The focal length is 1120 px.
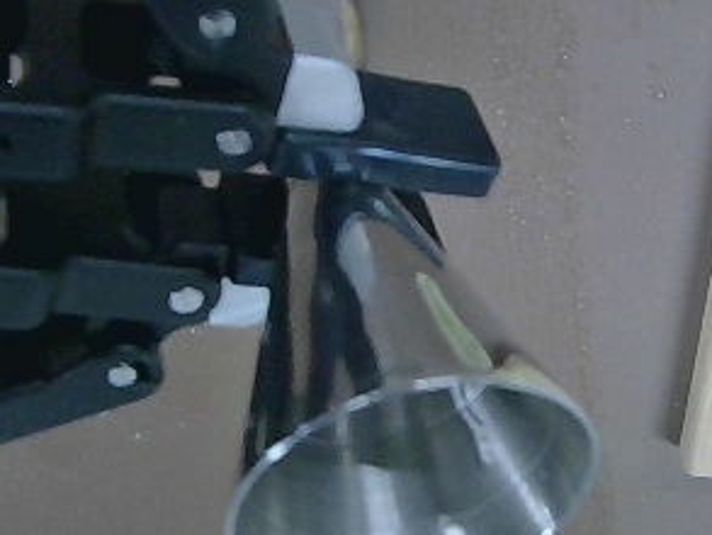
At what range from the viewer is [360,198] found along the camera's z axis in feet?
0.587

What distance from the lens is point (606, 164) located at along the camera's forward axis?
14.16 inches

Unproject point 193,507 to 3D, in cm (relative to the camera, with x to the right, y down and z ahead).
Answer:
(-6.2, 9.2, 44.0)

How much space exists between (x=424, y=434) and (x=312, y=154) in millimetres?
47

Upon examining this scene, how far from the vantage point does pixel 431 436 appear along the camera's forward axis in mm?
167

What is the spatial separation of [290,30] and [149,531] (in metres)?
0.315

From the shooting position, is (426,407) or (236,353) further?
(236,353)

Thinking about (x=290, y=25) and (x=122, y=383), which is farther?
(x=122, y=383)

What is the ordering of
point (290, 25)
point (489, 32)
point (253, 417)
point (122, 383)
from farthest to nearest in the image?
point (489, 32) > point (122, 383) > point (290, 25) > point (253, 417)

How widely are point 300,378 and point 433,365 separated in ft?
0.058

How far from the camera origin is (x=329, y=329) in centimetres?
15.1

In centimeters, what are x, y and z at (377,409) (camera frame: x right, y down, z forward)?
(0.3, 2.1, 16.7)

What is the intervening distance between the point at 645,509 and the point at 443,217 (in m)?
0.142

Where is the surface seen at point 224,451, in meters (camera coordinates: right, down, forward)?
(-0.049, 0.069, 0.427)

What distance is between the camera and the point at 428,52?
350 millimetres

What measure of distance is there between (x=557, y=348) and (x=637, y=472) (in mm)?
62

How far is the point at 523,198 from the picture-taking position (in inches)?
14.50

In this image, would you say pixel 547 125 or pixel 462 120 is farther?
pixel 547 125

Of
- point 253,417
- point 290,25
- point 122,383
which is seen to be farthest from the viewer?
point 122,383

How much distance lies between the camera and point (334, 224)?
173 mm

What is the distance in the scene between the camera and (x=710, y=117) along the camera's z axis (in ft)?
1.144

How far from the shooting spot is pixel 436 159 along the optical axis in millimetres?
183

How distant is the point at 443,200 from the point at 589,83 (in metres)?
0.062
